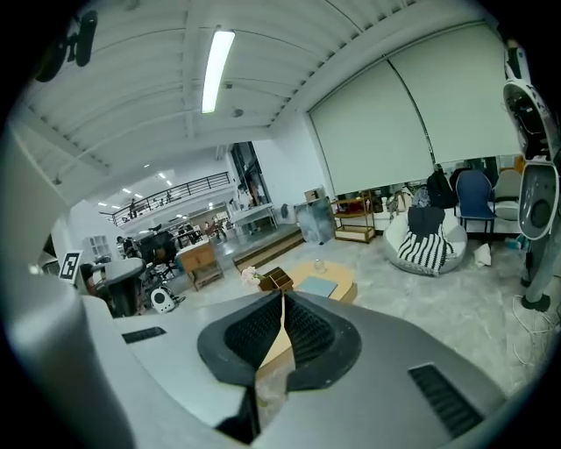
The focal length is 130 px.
Q1. Camera-wise, the table @ column 337, row 281 or the spot at pixel column 309, row 134, which is closer? Tell me briefly.
A1. It's the table @ column 337, row 281.

